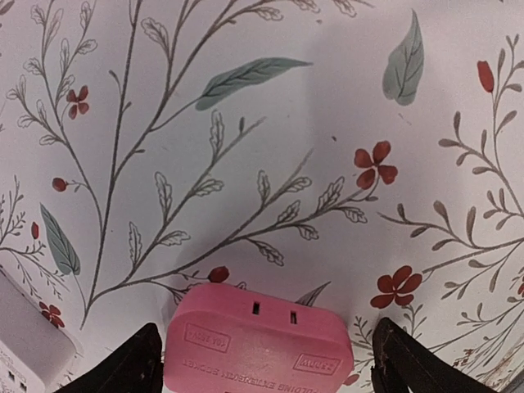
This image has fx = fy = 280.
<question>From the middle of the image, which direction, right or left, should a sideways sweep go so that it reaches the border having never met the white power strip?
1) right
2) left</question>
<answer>1)</answer>
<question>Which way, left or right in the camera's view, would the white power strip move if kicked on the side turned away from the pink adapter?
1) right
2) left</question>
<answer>1)</answer>
